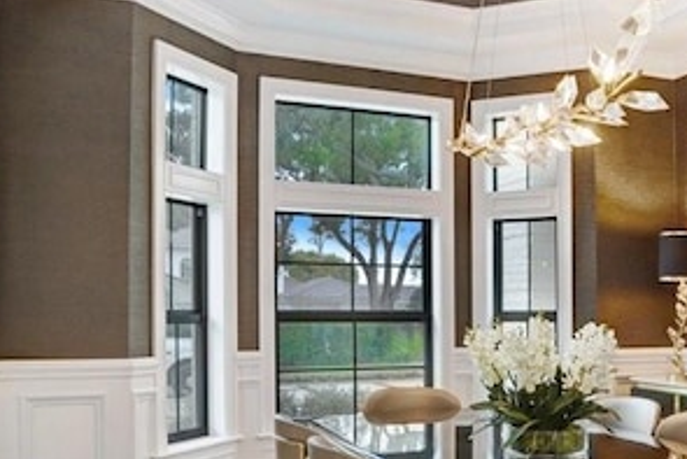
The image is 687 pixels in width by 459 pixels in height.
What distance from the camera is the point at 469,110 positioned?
5.90 metres

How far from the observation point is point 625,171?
5504 millimetres

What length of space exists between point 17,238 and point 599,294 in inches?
142

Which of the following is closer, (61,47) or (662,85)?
(61,47)

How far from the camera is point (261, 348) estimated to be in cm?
534

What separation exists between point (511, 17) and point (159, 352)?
309cm

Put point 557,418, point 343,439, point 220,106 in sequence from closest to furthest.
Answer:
point 557,418, point 343,439, point 220,106

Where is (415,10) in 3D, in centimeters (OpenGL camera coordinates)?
(49, 141, -534)

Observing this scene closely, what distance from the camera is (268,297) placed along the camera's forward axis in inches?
212

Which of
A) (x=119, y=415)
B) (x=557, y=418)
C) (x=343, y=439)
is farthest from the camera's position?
(x=119, y=415)

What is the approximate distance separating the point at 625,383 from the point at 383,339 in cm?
176

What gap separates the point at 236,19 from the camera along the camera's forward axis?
211 inches

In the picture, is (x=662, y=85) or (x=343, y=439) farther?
(x=662, y=85)

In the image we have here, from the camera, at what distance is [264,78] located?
18.2 ft

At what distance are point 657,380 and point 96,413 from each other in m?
3.38

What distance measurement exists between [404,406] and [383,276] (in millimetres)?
1813

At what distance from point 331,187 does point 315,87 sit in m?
0.68

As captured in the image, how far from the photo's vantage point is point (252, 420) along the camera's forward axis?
17.3 feet

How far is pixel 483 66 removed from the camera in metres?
5.87

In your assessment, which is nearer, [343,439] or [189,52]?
[343,439]

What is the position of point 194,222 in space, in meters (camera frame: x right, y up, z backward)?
(-0.93, 0.03, -5.32)

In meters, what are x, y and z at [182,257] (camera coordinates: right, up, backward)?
(-0.99, -0.19, -5.22)

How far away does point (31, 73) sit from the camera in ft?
15.0
